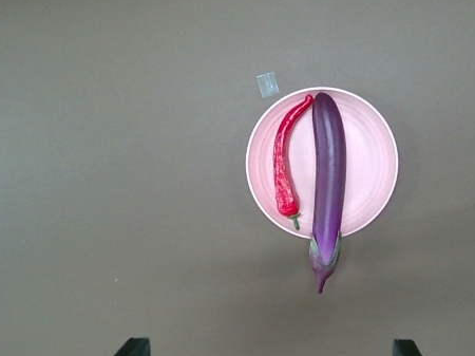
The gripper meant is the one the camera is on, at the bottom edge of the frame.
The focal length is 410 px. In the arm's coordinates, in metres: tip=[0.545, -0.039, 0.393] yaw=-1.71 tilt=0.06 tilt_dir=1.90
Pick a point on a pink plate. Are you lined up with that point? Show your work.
Pink plate: pixel (372, 146)
Where the gripper would land: (307, 205)
Error right in the image ~ 0.087 m
Error up in the image ~ 0.079 m
Image right, in the arm's axes = (cos(yaw), sin(yaw)) = (cos(-1.71), sin(-1.71)) = (-0.139, -0.990)
Image up, in the arm's axes = (-sin(yaw), cos(yaw)) = (0.990, -0.139)
Move = error right * image right + error up * image up = 0.087 * (-0.139, -0.990) + 0.079 * (0.990, -0.139) = (0.066, -0.097) m
New position = tip + move = (0.545, -0.039) + (0.066, -0.097) = (0.611, -0.136) m
Length of the move = sqrt(0.066**2 + (-0.097)**2) = 0.117 m
Lined up (within 0.02 m)? 0.117 >= 0.02, so no
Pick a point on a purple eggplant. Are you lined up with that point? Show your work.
Purple eggplant: pixel (327, 120)
Where the gripper would land: (307, 205)
Error right in the image ~ 0.028 m
Error up in the image ~ 0.111 m
Image right, in the arm's axes = (cos(yaw), sin(yaw)) = (cos(-1.71), sin(-1.71)) = (-0.139, -0.990)
Image up, in the arm's axes = (-sin(yaw), cos(yaw)) = (0.990, -0.139)
Move = error right * image right + error up * image up = 0.028 * (-0.139, -0.990) + 0.111 * (0.990, -0.139) = (0.106, -0.043) m
New position = tip + move = (0.545, -0.039) + (0.106, -0.043) = (0.651, -0.082) m
Length of the move = sqrt(0.106**2 + (-0.043)**2) = 0.114 m
Lined up (within 0.02 m)? 0.114 >= 0.02, so no
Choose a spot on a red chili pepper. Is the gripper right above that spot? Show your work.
Red chili pepper: pixel (287, 199)
Where the gripper would land: (307, 205)
Error right in the image ~ -0.025 m
Error up in the image ~ 0.013 m
Image right, in the arm's axes = (cos(yaw), sin(yaw)) = (cos(-1.71), sin(-1.71)) = (-0.139, -0.990)
Image up, in the arm's axes = (-sin(yaw), cos(yaw)) = (0.990, -0.139)
Move = error right * image right + error up * image up = -0.025 * (-0.139, -0.990) + 0.013 * (0.990, -0.139) = (0.016, 0.023) m
New position = tip + move = (0.545, -0.039) + (0.016, 0.023) = (0.561, -0.016) m
Length of the move = sqrt(0.016**2 + 0.023**2) = 0.028 m
Lined up (within 0.02 m)? 0.028 >= 0.02, so no
